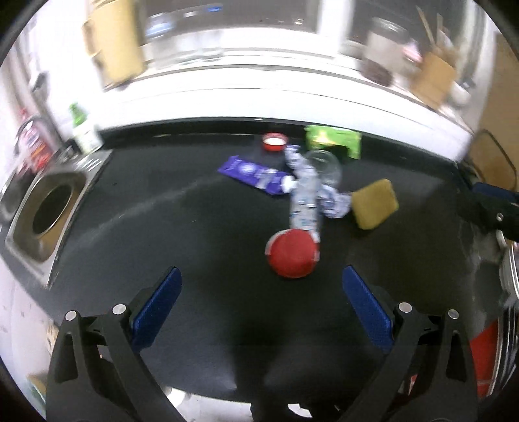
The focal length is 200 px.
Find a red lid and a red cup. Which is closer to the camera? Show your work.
Red lid: pixel (274, 141), depth ≈ 42.1 cm
Red cup: pixel (292, 253), depth ≈ 24.6 cm
Compare the depths: 24.6 < 42.1
Closer: red cup
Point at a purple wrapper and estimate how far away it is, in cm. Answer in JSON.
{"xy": [250, 173], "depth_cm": 37.0}
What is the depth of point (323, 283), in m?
0.267
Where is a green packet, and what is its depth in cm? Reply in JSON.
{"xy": [334, 139], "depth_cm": 39.5}
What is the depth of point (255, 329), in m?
0.229
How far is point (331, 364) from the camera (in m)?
0.198
